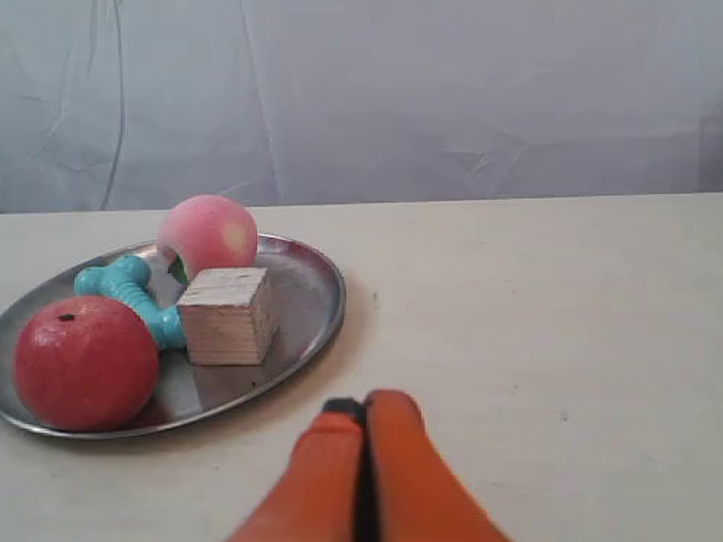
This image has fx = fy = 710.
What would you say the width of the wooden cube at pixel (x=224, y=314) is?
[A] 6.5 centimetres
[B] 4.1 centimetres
[A]
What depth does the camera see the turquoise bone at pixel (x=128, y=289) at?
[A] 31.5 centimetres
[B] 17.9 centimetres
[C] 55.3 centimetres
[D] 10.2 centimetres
[C]
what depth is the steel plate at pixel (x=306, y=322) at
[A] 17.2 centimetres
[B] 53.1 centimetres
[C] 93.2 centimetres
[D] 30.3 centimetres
[B]
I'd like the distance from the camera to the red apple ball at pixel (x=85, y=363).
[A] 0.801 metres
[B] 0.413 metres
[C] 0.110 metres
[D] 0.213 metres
[B]
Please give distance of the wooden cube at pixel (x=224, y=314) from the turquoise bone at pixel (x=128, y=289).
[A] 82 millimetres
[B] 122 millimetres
[B]
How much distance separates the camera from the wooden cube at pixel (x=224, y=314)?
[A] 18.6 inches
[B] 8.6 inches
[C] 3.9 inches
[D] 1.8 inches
[A]
